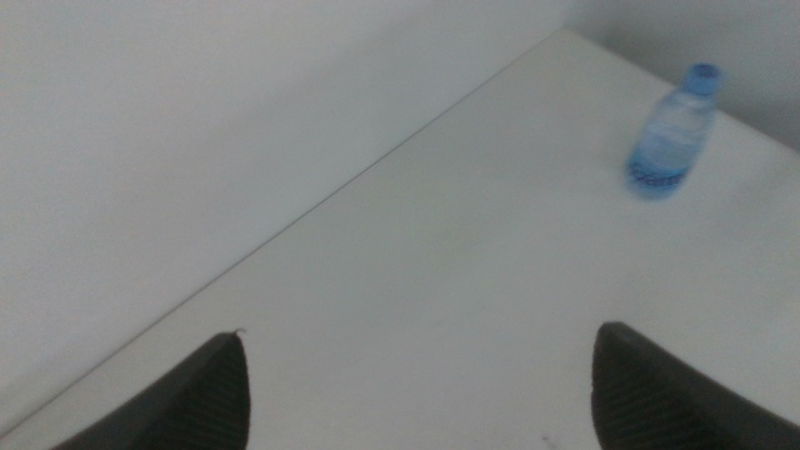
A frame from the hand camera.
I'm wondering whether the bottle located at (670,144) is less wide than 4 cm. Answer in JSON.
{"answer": false}
